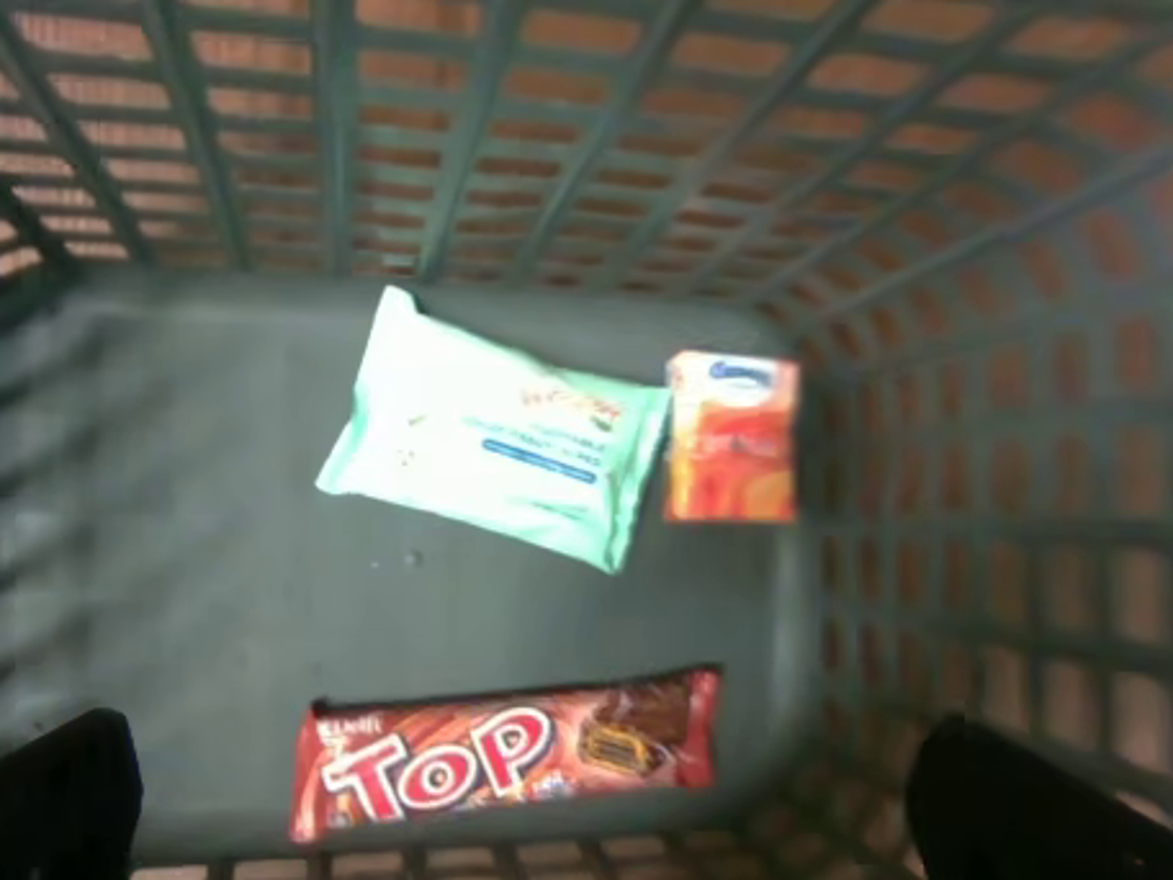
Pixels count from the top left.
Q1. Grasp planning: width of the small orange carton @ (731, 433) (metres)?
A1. 0.055 m

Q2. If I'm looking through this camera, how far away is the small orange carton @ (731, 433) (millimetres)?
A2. 361 mm

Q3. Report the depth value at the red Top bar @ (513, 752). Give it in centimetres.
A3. 33.9 cm

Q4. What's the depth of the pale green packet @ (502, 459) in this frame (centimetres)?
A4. 34.3 cm

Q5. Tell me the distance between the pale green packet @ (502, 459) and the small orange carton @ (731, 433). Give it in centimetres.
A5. 10.1 cm

